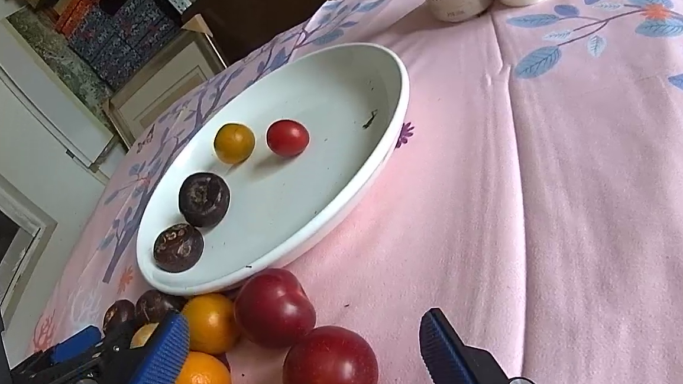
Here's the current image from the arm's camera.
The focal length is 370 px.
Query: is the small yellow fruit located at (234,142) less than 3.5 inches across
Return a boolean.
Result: true
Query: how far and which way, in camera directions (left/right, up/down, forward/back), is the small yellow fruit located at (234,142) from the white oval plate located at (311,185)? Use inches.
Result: 2.6 to the left / 1.7 up / 2.5 forward
